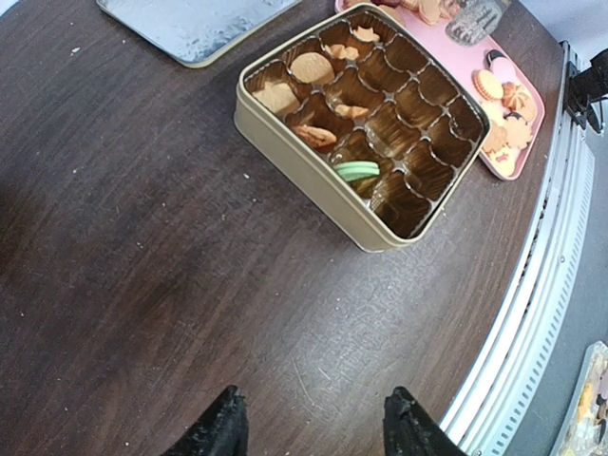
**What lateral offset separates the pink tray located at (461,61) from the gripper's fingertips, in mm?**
195 mm right.

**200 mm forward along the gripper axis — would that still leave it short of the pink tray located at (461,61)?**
Yes.

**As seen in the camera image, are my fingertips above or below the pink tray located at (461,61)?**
Below.

